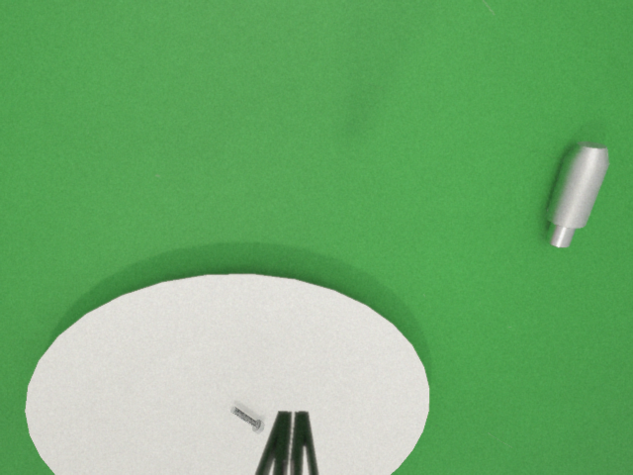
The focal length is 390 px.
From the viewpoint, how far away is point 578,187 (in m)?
0.175

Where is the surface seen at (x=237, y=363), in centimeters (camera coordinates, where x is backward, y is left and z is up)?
(-22.2, 4.5, -7.2)

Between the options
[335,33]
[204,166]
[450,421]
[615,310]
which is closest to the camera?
[335,33]

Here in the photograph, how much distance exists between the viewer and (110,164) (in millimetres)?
164

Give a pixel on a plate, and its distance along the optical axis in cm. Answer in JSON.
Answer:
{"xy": [214, 358], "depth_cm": 21.9}

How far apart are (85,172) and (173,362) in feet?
0.365

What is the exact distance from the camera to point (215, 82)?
153mm

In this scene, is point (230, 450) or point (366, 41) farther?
point (230, 450)

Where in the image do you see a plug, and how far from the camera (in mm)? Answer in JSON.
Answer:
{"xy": [576, 191], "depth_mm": 176}

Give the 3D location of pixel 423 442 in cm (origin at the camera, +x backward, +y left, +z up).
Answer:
(-28.6, -7.9, -15.0)

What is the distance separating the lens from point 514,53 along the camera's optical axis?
6.25 inches

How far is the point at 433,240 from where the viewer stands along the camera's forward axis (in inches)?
7.86

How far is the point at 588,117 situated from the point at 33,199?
0.810ft

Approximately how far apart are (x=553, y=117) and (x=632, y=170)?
5.6 cm

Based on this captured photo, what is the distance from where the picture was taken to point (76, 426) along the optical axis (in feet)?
0.732

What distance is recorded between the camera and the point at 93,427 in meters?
0.227

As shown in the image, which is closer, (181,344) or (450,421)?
(181,344)

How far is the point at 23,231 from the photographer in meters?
0.174

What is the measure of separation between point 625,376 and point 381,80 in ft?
0.892

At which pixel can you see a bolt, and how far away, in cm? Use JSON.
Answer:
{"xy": [249, 421], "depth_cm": 24.0}
